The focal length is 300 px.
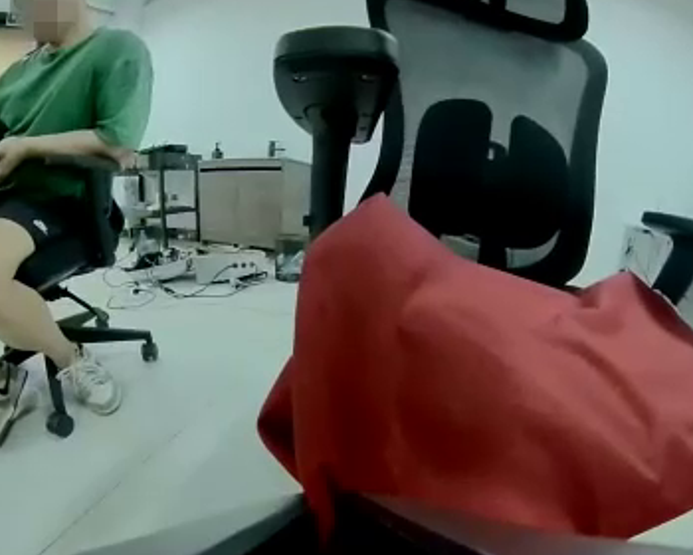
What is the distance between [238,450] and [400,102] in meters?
0.75

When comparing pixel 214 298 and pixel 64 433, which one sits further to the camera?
pixel 214 298

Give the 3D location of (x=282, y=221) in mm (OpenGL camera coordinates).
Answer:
(-425, 388, -2019)

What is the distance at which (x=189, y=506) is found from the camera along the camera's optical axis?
0.39 m

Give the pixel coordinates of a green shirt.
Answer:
(80, 90)

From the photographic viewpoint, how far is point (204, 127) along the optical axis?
2.46 metres

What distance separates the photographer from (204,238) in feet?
7.34

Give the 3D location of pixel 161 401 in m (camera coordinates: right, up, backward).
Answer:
(-0.482, -0.303, -0.640)

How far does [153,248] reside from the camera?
84.93 inches

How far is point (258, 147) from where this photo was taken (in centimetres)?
236.9

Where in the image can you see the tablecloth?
[507,383]

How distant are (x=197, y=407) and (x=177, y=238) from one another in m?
2.39

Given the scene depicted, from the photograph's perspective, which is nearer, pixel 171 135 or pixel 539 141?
pixel 539 141

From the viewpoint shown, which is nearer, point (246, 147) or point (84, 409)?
point (84, 409)

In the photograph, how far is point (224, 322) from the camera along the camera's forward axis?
113.8 cm

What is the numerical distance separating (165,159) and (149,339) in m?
2.03

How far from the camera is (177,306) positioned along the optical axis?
122.9 centimetres

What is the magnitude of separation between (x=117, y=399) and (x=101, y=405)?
0.04 metres

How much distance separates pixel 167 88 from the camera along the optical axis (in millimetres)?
2456
